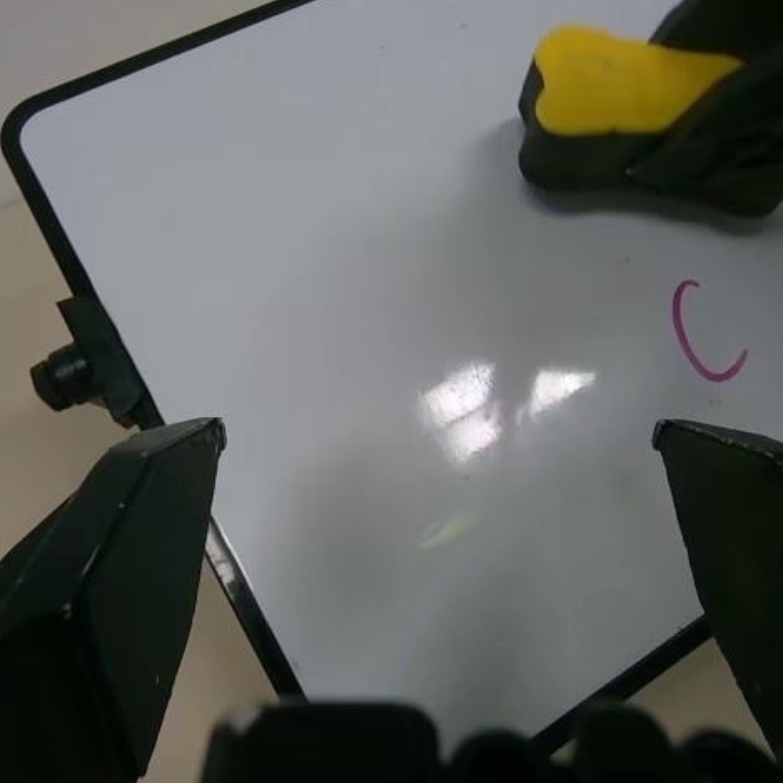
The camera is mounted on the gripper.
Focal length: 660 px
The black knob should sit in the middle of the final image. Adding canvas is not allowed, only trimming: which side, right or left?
Right
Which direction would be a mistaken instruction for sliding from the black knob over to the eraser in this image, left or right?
Left
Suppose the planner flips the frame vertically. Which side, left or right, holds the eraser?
Right
